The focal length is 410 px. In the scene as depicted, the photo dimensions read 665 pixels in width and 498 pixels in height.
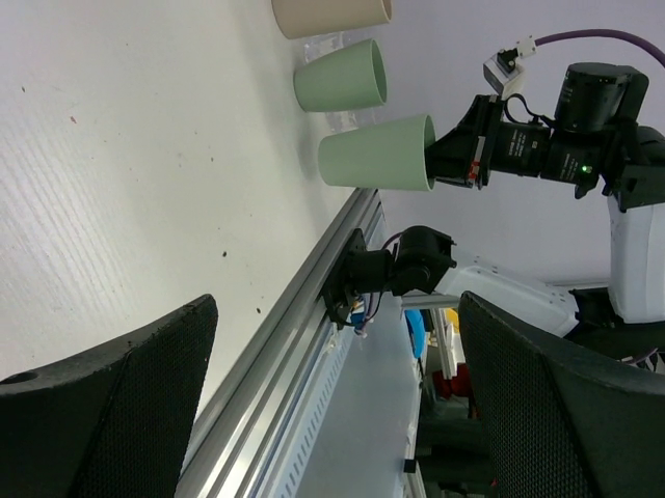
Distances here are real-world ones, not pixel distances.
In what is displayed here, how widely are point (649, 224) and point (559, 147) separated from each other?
13.9 centimetres

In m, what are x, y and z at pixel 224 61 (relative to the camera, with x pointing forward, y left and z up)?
(0.369, 0.103, 0.173)

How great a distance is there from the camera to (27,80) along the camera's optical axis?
0.200 meters

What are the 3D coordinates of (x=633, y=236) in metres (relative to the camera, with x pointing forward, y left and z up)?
(0.457, -0.335, 0.017)

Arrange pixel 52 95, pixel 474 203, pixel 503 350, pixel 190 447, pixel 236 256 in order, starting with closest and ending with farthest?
pixel 503 350 → pixel 52 95 → pixel 190 447 → pixel 236 256 → pixel 474 203

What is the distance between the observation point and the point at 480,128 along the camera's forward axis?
1.468 feet

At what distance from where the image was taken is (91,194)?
22.7cm

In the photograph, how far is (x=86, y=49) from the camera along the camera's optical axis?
0.766ft

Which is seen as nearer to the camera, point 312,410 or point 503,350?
point 503,350

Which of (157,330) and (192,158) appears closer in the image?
(157,330)

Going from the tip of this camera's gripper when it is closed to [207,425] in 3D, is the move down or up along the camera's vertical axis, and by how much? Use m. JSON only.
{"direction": "down", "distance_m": 0.111}

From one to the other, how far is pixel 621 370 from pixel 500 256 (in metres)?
0.856

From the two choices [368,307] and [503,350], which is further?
[368,307]

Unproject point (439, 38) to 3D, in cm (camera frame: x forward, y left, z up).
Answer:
(71.1, -17.7, 37.3)

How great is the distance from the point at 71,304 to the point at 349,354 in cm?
43.9

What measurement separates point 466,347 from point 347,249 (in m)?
0.473

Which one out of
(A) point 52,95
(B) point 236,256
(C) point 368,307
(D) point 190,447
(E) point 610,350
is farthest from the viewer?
(C) point 368,307

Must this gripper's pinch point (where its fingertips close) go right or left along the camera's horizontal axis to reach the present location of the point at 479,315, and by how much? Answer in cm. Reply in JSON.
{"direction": "right", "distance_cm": 4.5}

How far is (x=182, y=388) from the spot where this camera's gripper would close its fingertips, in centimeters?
5.8

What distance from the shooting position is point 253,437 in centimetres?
34.8

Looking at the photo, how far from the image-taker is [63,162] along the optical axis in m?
0.213

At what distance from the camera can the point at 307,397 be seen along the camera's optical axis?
17.76 inches

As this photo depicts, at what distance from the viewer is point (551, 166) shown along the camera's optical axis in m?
0.435

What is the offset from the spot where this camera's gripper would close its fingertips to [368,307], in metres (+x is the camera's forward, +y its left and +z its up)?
(0.516, -0.051, -0.074)

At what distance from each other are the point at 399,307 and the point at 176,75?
75.6 cm

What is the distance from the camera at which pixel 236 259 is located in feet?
1.162

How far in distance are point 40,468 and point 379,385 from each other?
71.4 cm
